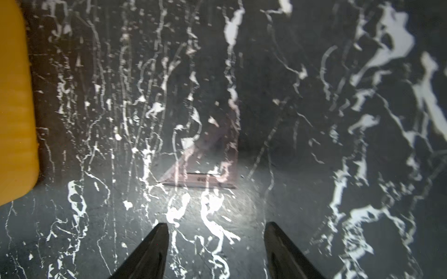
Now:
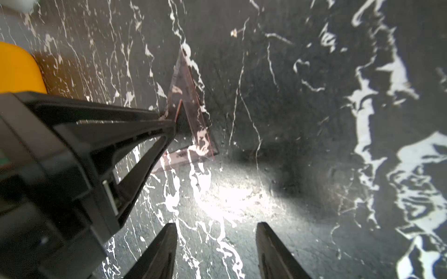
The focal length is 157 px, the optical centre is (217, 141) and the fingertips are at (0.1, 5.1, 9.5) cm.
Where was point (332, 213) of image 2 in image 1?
[306, 242]
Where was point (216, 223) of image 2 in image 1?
[216, 239]
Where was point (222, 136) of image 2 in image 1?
[243, 171]
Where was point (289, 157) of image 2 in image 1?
[290, 200]
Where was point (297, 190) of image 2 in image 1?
[289, 223]
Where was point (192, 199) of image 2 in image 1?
[198, 215]
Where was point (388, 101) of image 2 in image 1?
[353, 181]
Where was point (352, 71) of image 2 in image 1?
[340, 157]
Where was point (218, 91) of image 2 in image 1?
[251, 137]
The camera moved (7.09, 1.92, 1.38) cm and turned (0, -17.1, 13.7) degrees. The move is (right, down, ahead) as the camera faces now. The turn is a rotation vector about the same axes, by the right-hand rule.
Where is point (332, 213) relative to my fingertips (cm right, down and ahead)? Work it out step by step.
Match in image 1: (306, 242)
Lens distortion: small
With the camera's turn undone = (306, 242) rotated by (0, 17.1, -13.7) degrees = (415, 235)
Shift in x = 415 - 332 = 83 px
Pixels from centre = 415 - 217 = 198 px
Depth = (focal length * move right - pixels from centre * move ahead) / shift = (157 * 7.09 - 198 * 1.38) / 83 = (1113.13 - 273.24) / 83 = 839.89 / 83 = 10.1 cm
Right of the camera ≈ 7.5 cm
Down from the camera ≈ 4.3 cm
From the fingertips = (right, down, depth) - fingertips = (7.5, 4.3, 10.1) - (0.1, 5.1, 9.5) = (7.4, -0.8, 0.6) cm
Between the fingers? no
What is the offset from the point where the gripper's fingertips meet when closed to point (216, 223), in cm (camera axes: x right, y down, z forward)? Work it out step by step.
Match in image 1: (216, 239)
Lens distortion: small
With the camera's turn undone = (216, 239) rotated by (0, 17.1, -13.7) degrees = (289, 237)
Shift in x = 289 - 216 = 73 px
Pixels from centre = 289 - 217 = 72 px
Depth = (focal length * move right - pixels from centre * move ahead) / shift = (157 * 7.09 - 72 * 1.38) / 73 = (1113.13 - 99.36) / 73 = 1013.77 / 73 = 13.9 cm
Right of the camera ≈ 0.0 cm
Down from the camera ≈ 6.8 cm
From the fingertips = (right, down, depth) - fingertips = (0.0, 6.8, 13.9) - (0.1, 5.1, 9.5) = (-0.1, 1.7, 4.4) cm
Between the fingers? no
